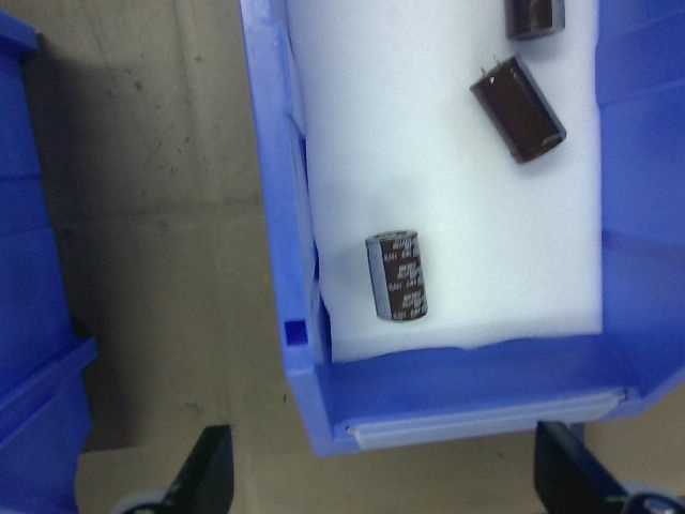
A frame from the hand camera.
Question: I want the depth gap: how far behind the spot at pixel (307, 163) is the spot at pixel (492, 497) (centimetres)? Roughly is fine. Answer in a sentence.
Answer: It's 6 cm deeper.

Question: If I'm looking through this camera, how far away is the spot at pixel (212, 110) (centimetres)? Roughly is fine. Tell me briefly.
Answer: Approximately 30 cm.

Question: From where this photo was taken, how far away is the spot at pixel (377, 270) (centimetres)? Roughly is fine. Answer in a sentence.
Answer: It's 27 cm away.

